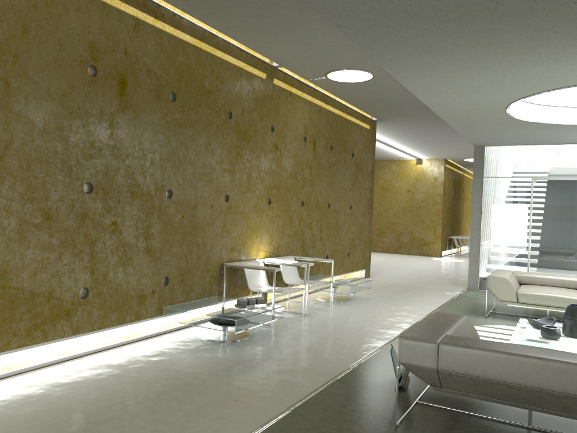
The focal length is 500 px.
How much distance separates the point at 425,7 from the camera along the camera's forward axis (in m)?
3.29

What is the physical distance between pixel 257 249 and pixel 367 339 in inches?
80.5

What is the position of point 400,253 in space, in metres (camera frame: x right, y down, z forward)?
(3.90, 1.30, 17.33)

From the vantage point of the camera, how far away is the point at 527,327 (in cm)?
530

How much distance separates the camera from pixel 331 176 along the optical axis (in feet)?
28.5

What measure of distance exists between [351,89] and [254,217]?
283 centimetres

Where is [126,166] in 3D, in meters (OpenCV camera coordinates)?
(-1.50, -0.47, 4.63)

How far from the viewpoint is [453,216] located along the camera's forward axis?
18454mm

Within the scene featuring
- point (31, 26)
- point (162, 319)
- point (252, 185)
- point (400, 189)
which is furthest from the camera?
point (400, 189)

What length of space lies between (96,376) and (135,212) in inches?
61.8

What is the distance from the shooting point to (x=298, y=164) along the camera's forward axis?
25.0ft

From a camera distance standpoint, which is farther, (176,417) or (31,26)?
(31,26)

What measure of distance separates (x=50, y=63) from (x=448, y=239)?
15.9 meters

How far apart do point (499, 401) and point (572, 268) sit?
6687 millimetres

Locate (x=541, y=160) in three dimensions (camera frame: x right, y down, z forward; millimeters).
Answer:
(4494, -997, 8886)

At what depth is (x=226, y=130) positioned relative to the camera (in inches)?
235

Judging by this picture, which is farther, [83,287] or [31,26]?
[83,287]

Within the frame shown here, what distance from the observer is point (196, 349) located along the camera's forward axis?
467 cm

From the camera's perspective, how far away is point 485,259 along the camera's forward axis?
9.31m

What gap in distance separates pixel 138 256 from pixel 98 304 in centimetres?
61

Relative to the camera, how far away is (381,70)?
22.5 ft

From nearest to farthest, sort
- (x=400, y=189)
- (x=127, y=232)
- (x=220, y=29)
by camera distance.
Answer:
(x=127, y=232), (x=220, y=29), (x=400, y=189)

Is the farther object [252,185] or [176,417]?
[252,185]
